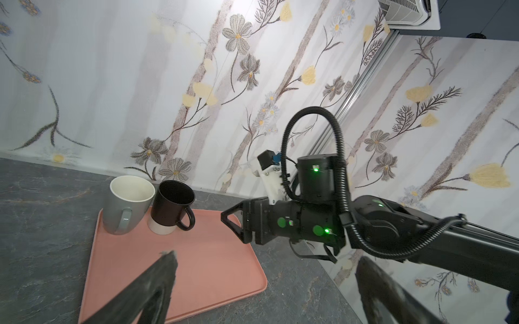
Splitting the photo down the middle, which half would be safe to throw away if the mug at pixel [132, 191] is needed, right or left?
right
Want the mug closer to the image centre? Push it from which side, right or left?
left
